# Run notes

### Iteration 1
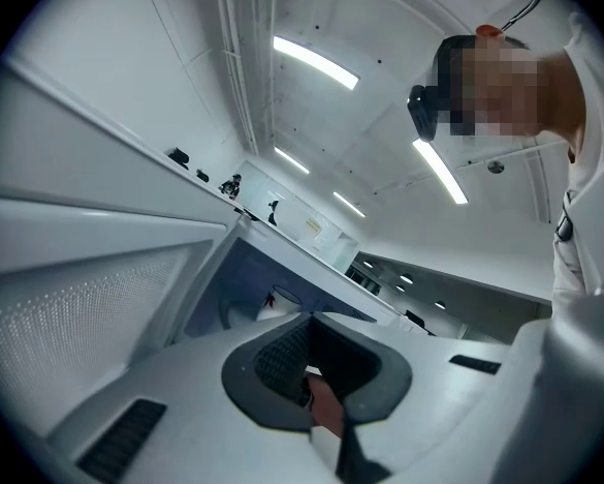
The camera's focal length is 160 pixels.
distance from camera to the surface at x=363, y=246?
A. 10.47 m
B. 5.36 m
B
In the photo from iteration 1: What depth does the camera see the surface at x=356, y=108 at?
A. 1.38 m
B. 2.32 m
B

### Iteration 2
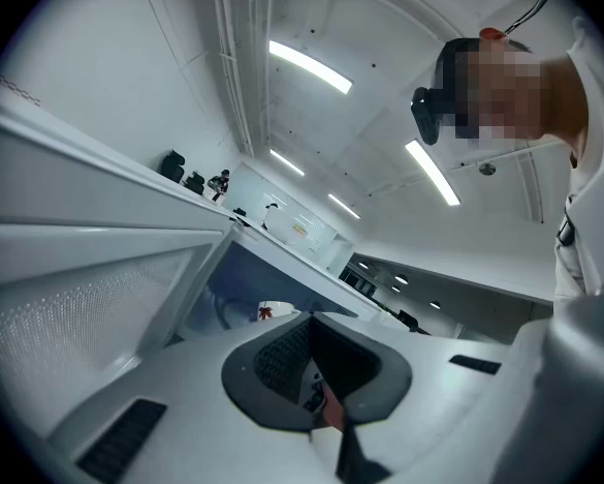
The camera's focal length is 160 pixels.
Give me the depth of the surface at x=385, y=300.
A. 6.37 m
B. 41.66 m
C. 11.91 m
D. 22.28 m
A
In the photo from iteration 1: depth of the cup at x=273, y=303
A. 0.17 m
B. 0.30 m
B
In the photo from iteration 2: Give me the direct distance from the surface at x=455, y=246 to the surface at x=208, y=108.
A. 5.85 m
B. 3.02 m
A
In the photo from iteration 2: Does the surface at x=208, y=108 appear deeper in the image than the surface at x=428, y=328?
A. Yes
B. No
B
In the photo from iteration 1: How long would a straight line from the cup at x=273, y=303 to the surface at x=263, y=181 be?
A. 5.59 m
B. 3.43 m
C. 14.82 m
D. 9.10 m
A
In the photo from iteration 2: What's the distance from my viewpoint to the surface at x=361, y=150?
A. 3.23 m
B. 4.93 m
A
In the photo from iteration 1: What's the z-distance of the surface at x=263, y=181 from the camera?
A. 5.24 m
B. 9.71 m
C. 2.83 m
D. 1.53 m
A
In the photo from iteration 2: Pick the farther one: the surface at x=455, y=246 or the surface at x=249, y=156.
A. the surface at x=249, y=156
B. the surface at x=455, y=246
A
